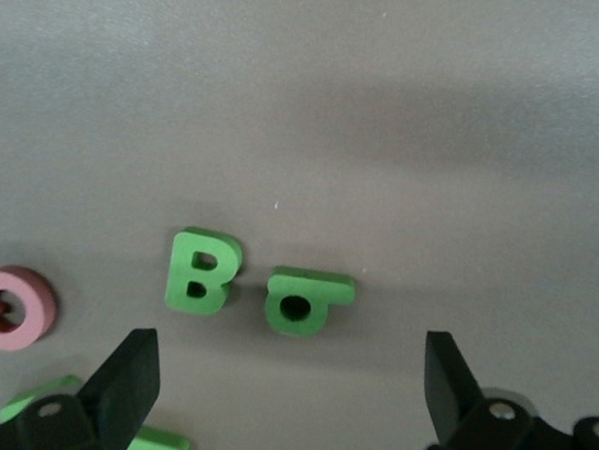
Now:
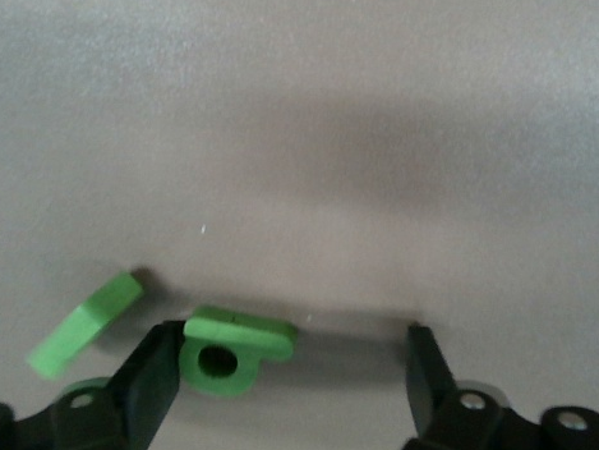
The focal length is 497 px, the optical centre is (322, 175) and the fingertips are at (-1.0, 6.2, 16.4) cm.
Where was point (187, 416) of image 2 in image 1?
[271, 353]
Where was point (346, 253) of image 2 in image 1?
[391, 216]
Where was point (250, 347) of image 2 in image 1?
[320, 295]
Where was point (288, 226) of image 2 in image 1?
[343, 198]
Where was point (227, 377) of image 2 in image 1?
[303, 320]
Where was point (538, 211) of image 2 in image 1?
[541, 172]
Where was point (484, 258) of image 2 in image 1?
[501, 213]
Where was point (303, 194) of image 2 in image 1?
[354, 171]
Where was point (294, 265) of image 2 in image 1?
[350, 228]
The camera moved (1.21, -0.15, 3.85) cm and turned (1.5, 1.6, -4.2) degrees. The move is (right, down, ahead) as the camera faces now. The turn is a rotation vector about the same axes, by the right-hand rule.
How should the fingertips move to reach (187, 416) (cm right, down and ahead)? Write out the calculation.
Same point in image 1: (271, 353)
Lens distortion: small
Without the rotation = (271, 353) rotated by (-1.5, -1.6, 4.2) degrees = (243, 364)
Disparity in x = 243 − 187 = 56 px
Pixels from centre = 243 − 322 = -79 px
Depth = (focal length × move right − pixels from centre × move ahead) / disparity = (497 × 1.21 − (-79) × 3.85) / 56 = (601.37 − (-304.15)) / 56 = 905.52 / 56 = 16.2 cm
Right of the camera = (x − centre x) × depth / focal length = (187 − 322) × 16.2 / 497 = -4.4 cm
Down from the camera = (y − centre y) × depth / focal length = (416 − 175) × 16.2 / 497 = 7.9 cm
From the fingertips = (right, down, depth) − fingertips = (-4.4, 7.9, 16.2) − (-1.0, 6.2, 16.4) = (-3.4, 1.7, -0.2) cm
Between the fingers? maybe
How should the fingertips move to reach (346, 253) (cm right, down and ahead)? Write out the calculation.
Same point in image 1: (391, 216)
Lens distortion: small
Without the rotation = (391, 216) rotated by (-1.5, -1.6, 4.2) degrees = (373, 233)
Disparity in x = 373 − 346 = 27 px
Pixels from centre = 373 − 322 = 51 px
Depth = (focal length × move right − pixels from centre × move ahead) / disparity = (497 × 1.21 − 51 × 3.85) / 27 = (601.37 − 196.35) / 27 = 405.02 / 27 = 15.0 cm
Right of the camera = (x − centre x) × depth / focal length = (346 − 322) × 15.0 / 497 = 0.7 cm
Down from the camera = (y − centre y) × depth / focal length = (253 − 175) × 15.0 / 497 = 2.4 cm
From the fingertips = (right, down, depth) − fingertips = (0.7, 2.4, 15.0) − (-1.0, 6.2, 16.4) = (1.7, -3.8, -1.4) cm
Between the fingers? no
